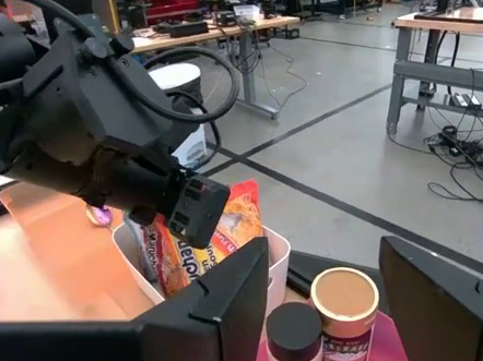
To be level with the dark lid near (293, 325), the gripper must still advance 12.7 cm.
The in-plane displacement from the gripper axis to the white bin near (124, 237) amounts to 21.5 cm to the left and 15.2 cm down.
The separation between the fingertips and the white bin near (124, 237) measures 39.2 cm.
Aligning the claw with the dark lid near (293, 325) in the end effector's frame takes 0.7 cm to the left and 14.3 cm down.
